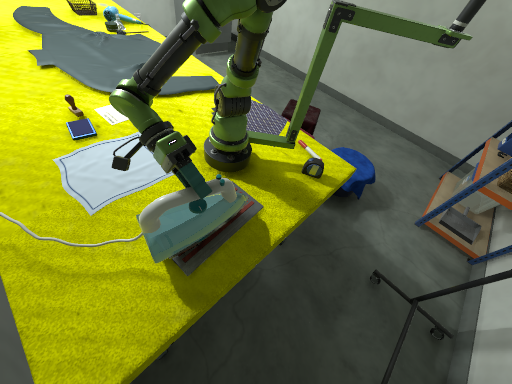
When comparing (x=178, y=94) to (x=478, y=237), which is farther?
(x=478, y=237)

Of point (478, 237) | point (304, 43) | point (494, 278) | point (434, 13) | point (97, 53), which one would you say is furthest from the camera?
point (304, 43)

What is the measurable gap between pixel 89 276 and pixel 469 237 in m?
2.28

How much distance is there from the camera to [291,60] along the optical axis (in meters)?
3.14

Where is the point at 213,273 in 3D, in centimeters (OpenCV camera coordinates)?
(-10.3, 19.8, 49.8)

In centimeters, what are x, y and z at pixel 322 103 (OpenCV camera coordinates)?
(89.9, -119.6, 277.5)

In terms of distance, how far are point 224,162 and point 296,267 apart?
91.4cm

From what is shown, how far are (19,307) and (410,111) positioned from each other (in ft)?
10.64

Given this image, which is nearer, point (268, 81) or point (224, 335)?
point (224, 335)

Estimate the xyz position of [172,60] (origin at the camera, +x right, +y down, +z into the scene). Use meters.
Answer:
(-0.138, -0.217, 0.339)

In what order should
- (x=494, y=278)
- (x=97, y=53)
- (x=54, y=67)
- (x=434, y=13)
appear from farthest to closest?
1. (x=434, y=13)
2. (x=97, y=53)
3. (x=54, y=67)
4. (x=494, y=278)

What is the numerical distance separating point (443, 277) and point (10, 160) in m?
2.29

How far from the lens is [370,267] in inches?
54.28

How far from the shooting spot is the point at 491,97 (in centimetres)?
192.3

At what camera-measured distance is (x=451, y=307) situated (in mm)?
1302

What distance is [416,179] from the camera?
6.812 feet

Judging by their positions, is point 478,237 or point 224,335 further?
point 478,237

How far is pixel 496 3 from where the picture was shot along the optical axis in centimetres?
167.4

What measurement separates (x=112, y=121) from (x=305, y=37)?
3.05 meters

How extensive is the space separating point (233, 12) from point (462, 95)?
2.81 metres

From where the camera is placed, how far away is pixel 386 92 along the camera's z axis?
2480mm

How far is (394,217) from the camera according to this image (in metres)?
1.70

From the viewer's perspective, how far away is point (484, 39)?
1.80m
